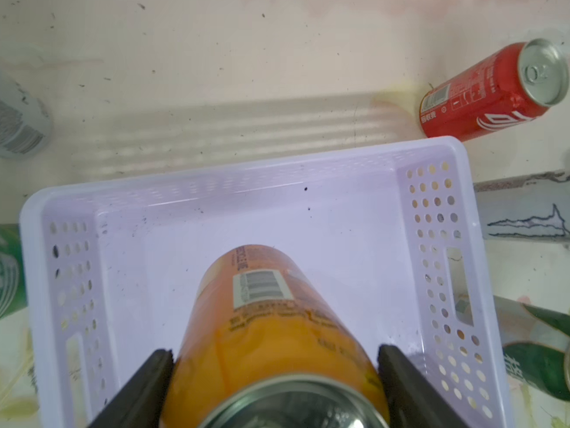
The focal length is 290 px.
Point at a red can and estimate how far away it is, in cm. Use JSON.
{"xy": [507, 90], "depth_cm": 24.5}
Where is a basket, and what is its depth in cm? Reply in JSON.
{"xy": [368, 213], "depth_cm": 32.1}
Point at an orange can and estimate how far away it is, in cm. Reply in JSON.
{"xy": [275, 384], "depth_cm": 6.2}
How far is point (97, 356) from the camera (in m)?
0.233
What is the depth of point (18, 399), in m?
0.242
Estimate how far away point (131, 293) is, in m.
0.264
